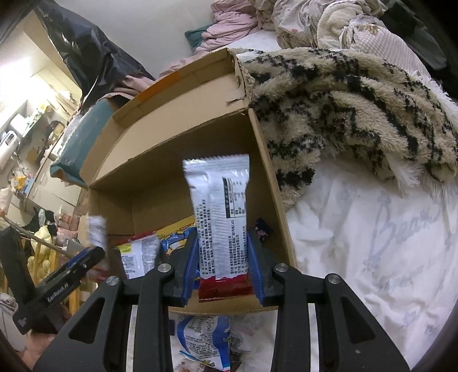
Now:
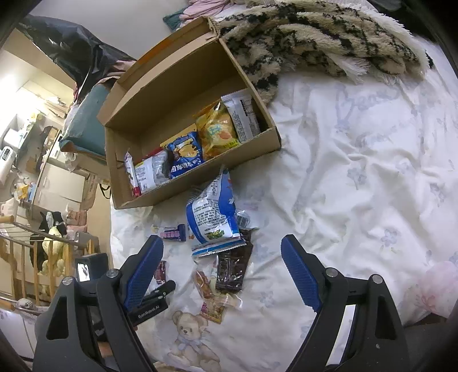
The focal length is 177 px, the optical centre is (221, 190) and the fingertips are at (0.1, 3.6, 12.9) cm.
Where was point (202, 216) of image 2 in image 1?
[194, 347]
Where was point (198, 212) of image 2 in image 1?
[190, 341]
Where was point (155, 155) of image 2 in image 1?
[146, 243]
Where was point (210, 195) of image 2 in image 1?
[204, 331]
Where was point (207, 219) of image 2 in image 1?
[198, 351]
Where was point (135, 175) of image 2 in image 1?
[122, 263]
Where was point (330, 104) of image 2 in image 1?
[368, 229]
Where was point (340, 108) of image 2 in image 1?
[377, 236]
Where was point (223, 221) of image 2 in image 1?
[216, 354]
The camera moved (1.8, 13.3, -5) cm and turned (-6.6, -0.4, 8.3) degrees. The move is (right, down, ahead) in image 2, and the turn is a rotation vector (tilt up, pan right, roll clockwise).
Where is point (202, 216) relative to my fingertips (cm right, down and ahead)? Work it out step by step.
In image 1: (194, 347)
Lens distortion: too large to triangulate
Depth: about 21.1 cm
Right of the camera = (x - centre x) * depth / focal length = (202 - 221) * 21.1 / 177 = -2.3 cm
Down from the camera = (y - centre y) * depth / focal length = (216 - 190) * 21.1 / 177 = 3.1 cm
Offset = (right, down, depth) - fingertips = (-2.3, 3.1, 21.1) - (0.1, 3.6, 12.9) = (-2.4, -0.5, 8.2) cm
Between the fingers? no
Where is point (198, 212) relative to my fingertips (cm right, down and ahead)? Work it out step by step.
In image 1: (190, 341)
Lens distortion: too large to triangulate
Depth: about 21.7 cm
Right of the camera = (x - centre x) * depth / focal length = (198 - 221) * 21.7 / 177 = -2.8 cm
Down from the camera = (y - centre y) * depth / focal length = (212 - 190) * 21.7 / 177 = 2.7 cm
Offset = (right, down, depth) - fingertips = (-2.8, 2.7, 21.7) - (0.1, 3.6, 12.9) = (-2.9, -0.9, 8.8) cm
Between the fingers? no
